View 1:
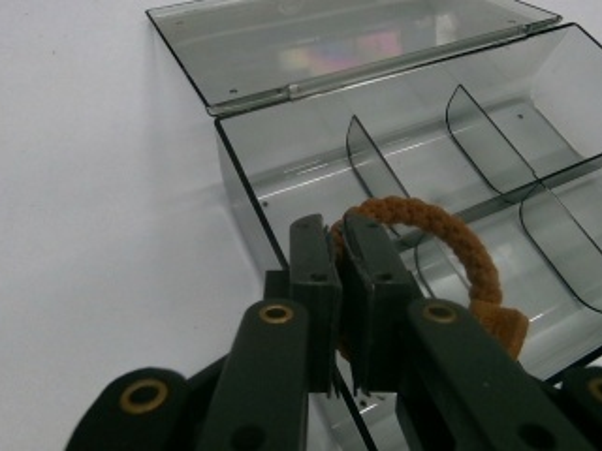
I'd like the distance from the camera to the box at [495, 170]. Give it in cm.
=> 19.2 centimeters
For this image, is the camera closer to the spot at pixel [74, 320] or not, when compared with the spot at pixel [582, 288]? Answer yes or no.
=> yes
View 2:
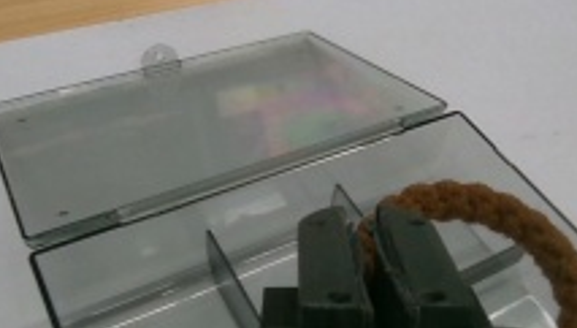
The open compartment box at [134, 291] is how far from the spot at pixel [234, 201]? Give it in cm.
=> 5.3 centimeters
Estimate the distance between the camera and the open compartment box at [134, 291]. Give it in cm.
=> 22.6 centimeters
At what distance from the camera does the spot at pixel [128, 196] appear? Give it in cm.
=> 25.7 centimeters
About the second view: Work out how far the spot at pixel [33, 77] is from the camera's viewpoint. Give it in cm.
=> 30.9 centimeters
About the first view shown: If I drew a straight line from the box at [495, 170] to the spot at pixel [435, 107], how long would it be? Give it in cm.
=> 4.3 centimeters
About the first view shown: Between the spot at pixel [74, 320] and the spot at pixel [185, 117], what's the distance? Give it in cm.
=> 10.5 centimeters
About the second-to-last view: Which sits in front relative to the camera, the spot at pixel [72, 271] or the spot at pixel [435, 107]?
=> the spot at pixel [72, 271]
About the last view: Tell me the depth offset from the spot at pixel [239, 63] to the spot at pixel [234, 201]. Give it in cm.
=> -11.1 centimeters
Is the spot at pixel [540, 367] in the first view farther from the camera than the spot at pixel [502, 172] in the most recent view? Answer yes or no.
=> no
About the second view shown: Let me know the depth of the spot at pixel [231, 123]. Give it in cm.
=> 30.1 centimeters
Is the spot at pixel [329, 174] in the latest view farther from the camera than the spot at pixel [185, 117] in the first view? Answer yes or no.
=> yes
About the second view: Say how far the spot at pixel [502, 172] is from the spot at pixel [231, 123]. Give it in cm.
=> 13.3 centimeters
